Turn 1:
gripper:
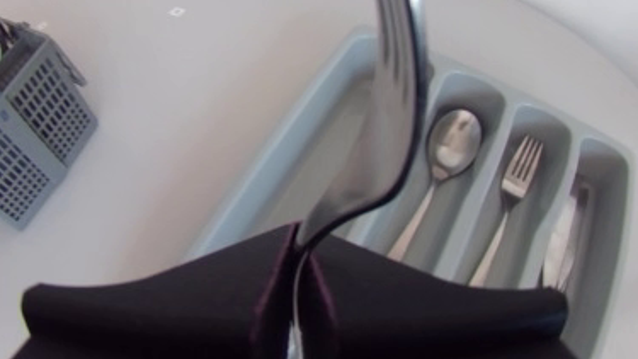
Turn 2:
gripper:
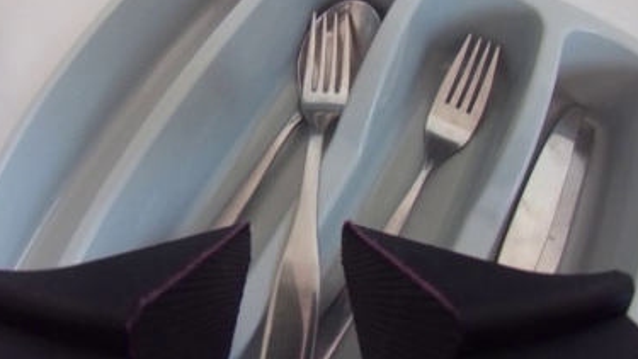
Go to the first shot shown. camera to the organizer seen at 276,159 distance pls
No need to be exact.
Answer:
about 0.28 m
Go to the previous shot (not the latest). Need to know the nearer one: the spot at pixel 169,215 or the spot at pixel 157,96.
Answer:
the spot at pixel 169,215
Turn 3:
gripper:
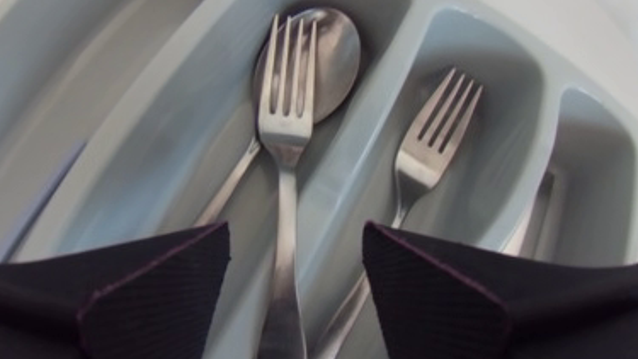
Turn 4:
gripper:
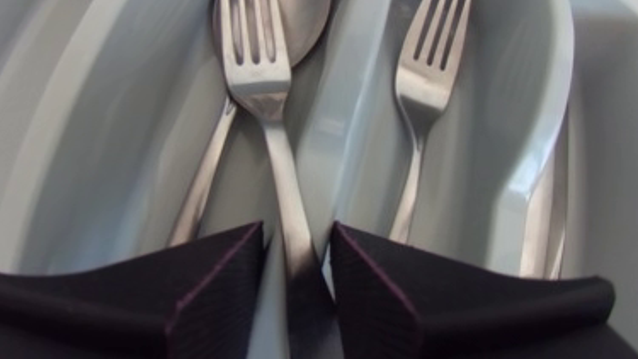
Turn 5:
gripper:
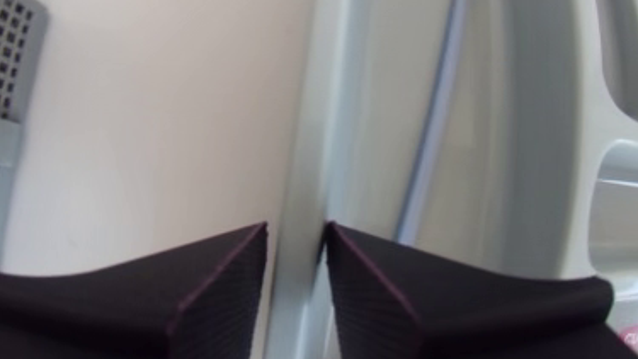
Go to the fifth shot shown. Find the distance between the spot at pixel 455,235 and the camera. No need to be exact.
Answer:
about 0.14 m
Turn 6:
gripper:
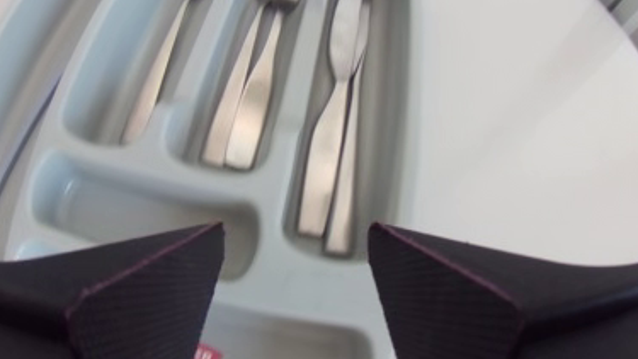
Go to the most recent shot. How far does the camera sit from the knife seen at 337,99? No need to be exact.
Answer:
about 0.23 m
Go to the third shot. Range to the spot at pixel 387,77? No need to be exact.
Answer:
about 0.13 m
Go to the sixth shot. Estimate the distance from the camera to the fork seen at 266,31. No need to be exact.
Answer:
about 0.26 m
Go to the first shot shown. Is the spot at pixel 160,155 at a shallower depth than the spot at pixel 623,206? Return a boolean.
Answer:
false
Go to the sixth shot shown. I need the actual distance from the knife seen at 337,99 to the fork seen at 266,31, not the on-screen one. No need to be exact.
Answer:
about 0.08 m
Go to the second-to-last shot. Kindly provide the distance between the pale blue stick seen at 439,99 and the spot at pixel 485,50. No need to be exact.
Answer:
about 0.03 m
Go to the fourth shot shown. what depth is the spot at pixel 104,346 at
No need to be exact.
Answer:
about 0.04 m
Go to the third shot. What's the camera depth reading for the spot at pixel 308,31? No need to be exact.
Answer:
about 0.16 m
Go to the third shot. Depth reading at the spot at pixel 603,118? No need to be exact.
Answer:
about 0.14 m
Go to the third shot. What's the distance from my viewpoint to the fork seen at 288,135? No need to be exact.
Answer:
about 0.15 m
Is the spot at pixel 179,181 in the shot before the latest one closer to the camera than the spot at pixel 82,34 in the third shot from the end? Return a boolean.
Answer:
false
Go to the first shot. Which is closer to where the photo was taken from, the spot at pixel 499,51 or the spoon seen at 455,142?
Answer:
the spoon seen at 455,142
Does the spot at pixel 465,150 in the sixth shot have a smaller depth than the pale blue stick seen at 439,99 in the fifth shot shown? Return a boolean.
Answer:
false
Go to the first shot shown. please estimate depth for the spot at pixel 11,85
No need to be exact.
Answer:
about 0.22 m
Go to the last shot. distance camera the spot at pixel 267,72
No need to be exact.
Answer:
about 0.25 m
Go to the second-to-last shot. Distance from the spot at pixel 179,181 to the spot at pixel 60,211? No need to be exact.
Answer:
about 0.06 m
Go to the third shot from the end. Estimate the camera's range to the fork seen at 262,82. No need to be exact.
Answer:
about 0.14 m
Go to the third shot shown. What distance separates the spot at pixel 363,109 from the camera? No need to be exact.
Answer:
about 0.13 m
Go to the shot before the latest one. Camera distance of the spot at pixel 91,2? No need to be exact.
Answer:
about 0.15 m
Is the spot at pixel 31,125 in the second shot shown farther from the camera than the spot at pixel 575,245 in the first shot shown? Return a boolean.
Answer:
false
